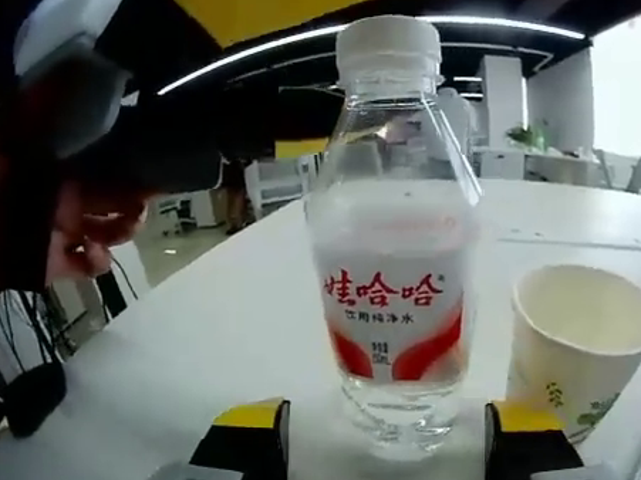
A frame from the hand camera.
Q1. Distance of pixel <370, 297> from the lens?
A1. approx. 76 mm

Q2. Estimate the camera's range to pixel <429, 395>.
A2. approx. 84 mm

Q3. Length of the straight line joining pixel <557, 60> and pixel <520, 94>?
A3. approx. 1045 mm

